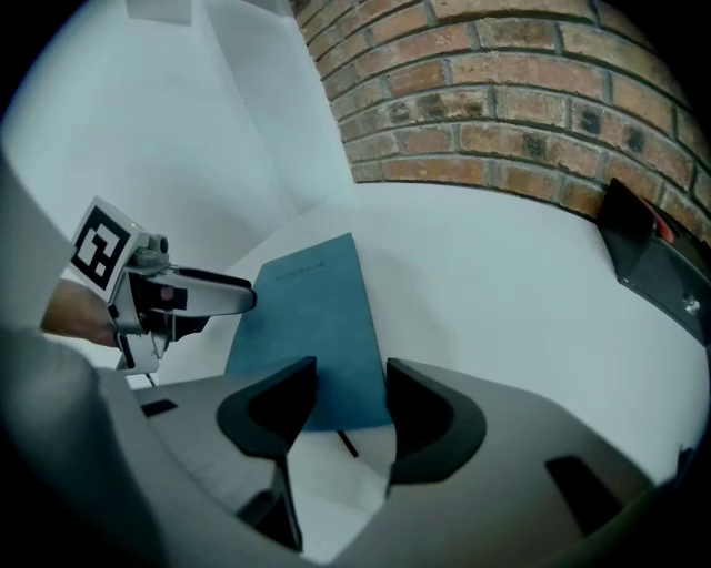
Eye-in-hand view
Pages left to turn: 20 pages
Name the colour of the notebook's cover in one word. Blue
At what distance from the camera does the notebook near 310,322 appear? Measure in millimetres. 129 mm.
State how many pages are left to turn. 20 pages
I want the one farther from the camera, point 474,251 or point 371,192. Point 371,192.
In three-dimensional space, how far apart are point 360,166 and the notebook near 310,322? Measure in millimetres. 434 mm.
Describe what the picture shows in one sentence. A wide-angle view past a gripper's jaws shows a blue notebook on a white table beside a brick wall, with a second gripper bearing a black-and-white square tag at the left.
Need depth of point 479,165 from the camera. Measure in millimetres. 220 mm.
